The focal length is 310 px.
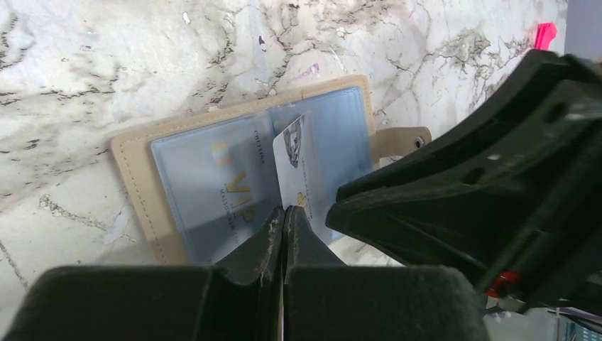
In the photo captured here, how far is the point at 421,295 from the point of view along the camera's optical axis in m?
0.032

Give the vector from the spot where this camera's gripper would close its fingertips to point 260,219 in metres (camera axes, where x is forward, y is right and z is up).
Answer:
(0.019, -0.017, -0.006)

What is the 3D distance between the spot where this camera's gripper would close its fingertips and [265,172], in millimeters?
30

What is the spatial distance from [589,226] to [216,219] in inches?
5.97

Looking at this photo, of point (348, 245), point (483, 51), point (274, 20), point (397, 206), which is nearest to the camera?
point (397, 206)

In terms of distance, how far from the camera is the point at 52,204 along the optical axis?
11.6 cm

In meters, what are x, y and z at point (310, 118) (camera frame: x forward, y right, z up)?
(0.182, 0.004, 0.032)

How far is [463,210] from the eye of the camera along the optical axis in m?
0.132

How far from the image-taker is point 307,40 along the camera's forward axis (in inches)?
7.12

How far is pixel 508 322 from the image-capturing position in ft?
1.565

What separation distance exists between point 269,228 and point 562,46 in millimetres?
625

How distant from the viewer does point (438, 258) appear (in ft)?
0.491

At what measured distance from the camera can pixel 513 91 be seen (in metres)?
0.129

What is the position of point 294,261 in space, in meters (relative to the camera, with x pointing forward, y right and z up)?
(0.081, -0.003, -0.023)

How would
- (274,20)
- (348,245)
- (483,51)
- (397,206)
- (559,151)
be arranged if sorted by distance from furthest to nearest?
(483,51) → (348,245) → (274,20) → (397,206) → (559,151)

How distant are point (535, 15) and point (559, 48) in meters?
0.125

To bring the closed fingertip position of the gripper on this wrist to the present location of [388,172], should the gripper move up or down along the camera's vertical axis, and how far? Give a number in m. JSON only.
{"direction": "up", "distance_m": 0.020}

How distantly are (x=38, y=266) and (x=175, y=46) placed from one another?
0.104 meters

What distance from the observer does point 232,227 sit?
0.159 metres

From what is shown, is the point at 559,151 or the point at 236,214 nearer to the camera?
the point at 559,151

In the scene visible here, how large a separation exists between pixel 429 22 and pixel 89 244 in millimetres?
282

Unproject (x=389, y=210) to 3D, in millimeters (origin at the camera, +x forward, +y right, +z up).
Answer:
(147, 41, -17)

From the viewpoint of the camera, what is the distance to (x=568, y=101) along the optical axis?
9.7 centimetres

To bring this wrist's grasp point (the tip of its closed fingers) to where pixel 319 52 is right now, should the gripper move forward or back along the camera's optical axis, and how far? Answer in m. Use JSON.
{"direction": "forward", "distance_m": 0.039}

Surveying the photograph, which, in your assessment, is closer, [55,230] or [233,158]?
[55,230]

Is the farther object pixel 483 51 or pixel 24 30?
pixel 483 51

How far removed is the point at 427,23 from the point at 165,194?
0.795 ft
